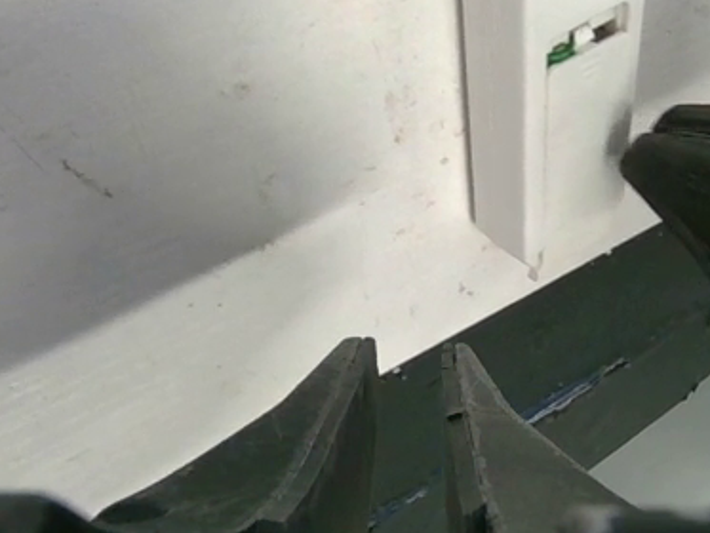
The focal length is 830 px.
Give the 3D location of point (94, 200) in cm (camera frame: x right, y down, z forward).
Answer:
(-4.3, -1.1, 14.4)

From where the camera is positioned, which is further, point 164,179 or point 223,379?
point 223,379

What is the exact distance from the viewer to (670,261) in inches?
11.60

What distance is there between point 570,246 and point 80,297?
4.57 inches

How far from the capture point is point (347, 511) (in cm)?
10.8

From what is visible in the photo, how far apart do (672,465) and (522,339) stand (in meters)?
0.227

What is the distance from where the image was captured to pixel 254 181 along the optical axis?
161 millimetres

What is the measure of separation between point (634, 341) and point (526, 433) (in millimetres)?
231

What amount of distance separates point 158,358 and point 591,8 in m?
0.111

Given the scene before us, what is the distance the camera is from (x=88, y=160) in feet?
0.456

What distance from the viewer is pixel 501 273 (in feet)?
0.754

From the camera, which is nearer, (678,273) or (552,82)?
(552,82)

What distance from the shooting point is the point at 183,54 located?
0.454ft

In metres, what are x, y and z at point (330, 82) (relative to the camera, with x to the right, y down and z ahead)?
(-0.004, -0.035, 0.159)

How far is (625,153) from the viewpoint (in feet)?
0.589

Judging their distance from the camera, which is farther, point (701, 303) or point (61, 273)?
point (701, 303)

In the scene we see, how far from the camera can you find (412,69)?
16.9cm
